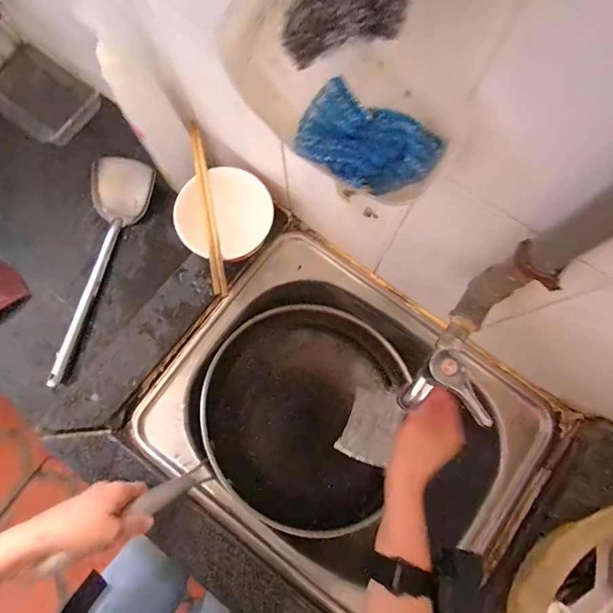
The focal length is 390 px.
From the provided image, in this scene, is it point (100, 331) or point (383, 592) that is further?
point (100, 331)

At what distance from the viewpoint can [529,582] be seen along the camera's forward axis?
1.176ft

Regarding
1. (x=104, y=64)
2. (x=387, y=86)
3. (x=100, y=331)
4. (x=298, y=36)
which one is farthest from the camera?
(x=100, y=331)

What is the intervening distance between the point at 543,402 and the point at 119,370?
1.906 ft

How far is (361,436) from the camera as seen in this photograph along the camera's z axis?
61.9 cm

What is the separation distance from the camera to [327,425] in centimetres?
63.8

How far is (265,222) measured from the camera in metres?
0.496

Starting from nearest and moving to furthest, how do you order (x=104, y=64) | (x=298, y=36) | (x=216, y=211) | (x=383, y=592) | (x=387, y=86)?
(x=298, y=36) → (x=387, y=86) → (x=383, y=592) → (x=104, y=64) → (x=216, y=211)

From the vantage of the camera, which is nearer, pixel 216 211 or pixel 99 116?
pixel 216 211

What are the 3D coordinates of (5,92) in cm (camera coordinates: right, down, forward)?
(-52.4, -37.2, 67.0)

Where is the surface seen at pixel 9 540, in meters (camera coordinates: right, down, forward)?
(-0.263, 0.207, 0.342)

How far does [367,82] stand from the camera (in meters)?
0.238

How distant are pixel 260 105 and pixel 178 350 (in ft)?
1.279

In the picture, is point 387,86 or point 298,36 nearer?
point 298,36

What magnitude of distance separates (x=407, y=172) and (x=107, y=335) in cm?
47.8

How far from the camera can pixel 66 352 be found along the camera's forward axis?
1.768 ft

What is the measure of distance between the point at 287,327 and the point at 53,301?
1.181 ft

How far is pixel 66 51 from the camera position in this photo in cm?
63.6

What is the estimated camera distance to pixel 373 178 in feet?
0.786

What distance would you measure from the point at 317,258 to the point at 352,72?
0.340 metres

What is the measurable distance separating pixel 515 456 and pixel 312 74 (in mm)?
528

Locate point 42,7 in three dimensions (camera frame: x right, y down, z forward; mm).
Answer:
(-406, -460, 592)

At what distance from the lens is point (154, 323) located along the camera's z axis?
1.757ft
